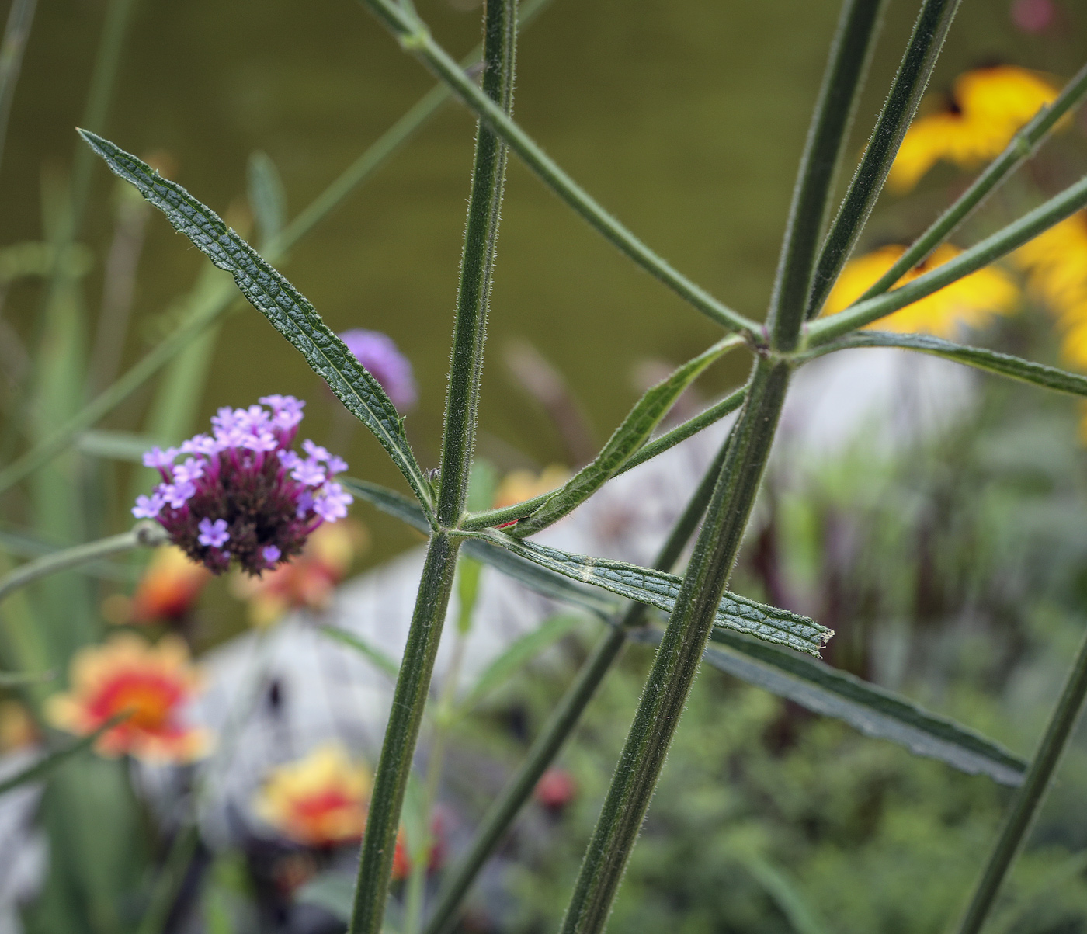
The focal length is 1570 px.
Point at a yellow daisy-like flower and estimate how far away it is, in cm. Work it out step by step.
Location: (932, 307)
Edges: (835, 285), (1018, 303)
Apparent size = √((1018 − 835)² + (303 − 285)²) = 184 px
Actual size ≈ 6.3 cm
Depth = focal length × actual size ÷ apparent size = 1570 × 6.3 ÷ 184 = 53.8 cm
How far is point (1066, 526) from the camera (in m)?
0.50
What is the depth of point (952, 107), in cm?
56.0
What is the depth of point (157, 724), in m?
0.41
